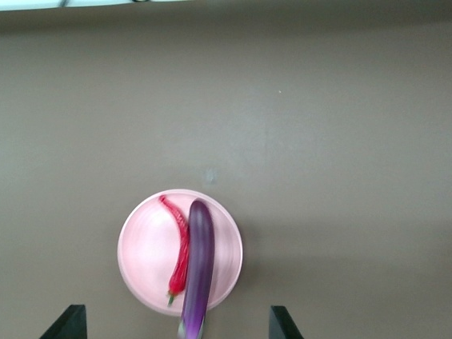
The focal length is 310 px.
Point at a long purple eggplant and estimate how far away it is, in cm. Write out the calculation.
Pixel: (200, 268)
Opposite edges: (186, 284), (209, 286)
Size in the image = sqrt((209 - 186)^2 + (286 - 284)^2) = 23 px
Physical size ≈ 3.4 cm
Depth = focal length * physical size / size in the image = 310 * 3.4 / 23 = 45.8 cm
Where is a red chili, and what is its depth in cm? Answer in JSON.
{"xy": [178, 277], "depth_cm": 48.7}
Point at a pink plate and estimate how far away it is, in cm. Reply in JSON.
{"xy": [149, 243], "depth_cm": 50.8}
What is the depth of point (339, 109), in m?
0.474
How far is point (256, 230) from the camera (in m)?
0.499
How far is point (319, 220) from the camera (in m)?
0.487
